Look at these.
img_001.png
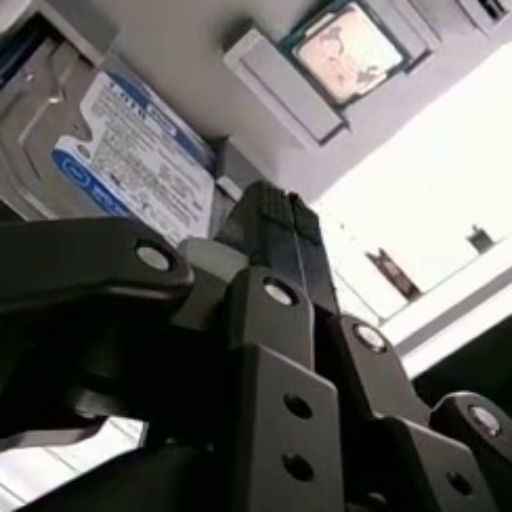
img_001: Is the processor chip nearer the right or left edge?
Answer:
Right
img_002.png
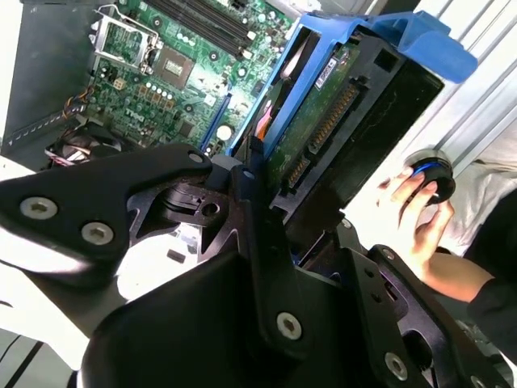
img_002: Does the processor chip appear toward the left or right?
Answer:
Left
